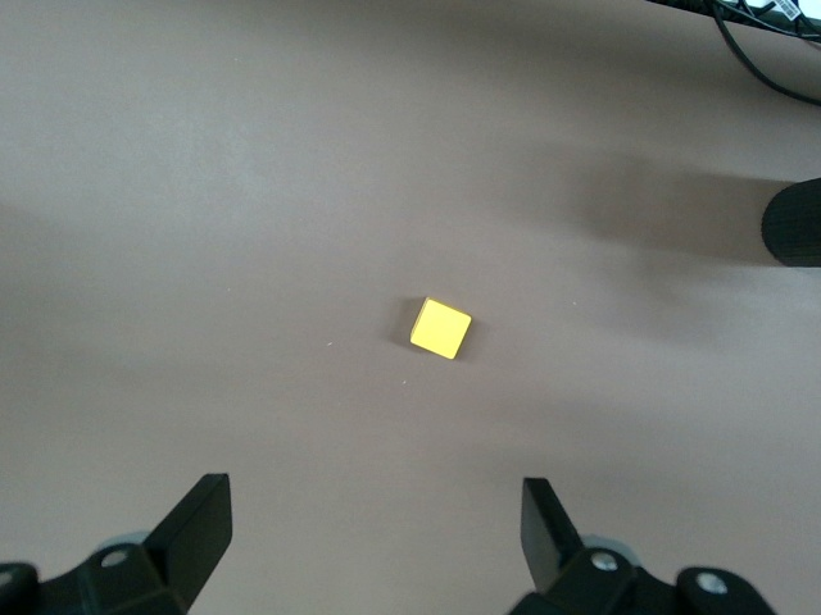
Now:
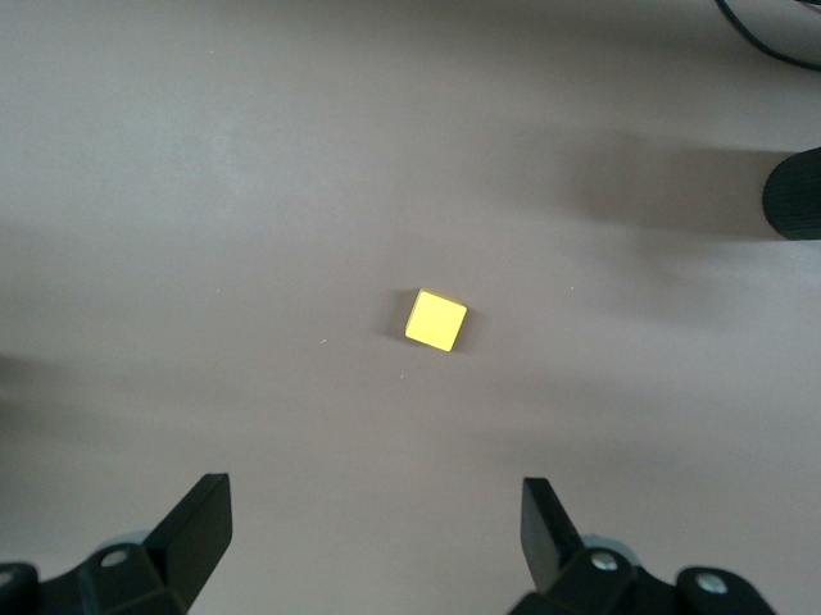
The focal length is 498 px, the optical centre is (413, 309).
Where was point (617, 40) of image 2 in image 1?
[627, 67]
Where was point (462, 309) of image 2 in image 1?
[467, 318]
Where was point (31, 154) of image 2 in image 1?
[54, 149]
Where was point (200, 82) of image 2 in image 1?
[223, 88]
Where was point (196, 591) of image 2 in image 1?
on the gripper
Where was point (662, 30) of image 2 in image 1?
[670, 59]
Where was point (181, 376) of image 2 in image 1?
[187, 372]
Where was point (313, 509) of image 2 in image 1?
[310, 511]
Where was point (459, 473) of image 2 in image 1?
[456, 481]
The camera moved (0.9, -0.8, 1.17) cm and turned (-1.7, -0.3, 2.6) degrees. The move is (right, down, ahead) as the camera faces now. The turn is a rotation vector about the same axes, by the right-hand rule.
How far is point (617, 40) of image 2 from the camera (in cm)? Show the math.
Same point in image 1: (627, 67)
Lens distortion: small
Corrected for the turn = (627, 67) rotated by (1.7, 0.3, -2.6) degrees = (622, 38)
Disparity in x = 622 - 617 = 5 px, too small to triangulate
Depth ≈ 52.3 cm
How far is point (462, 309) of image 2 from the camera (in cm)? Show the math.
Same point in image 1: (467, 318)
Lens distortion: small
Corrected for the turn = (467, 318) rotated by (1.7, 0.3, -2.6) degrees = (470, 301)
Disparity in x = 470 - 462 = 8 px, too small to triangulate
Depth ≈ 51.1 cm
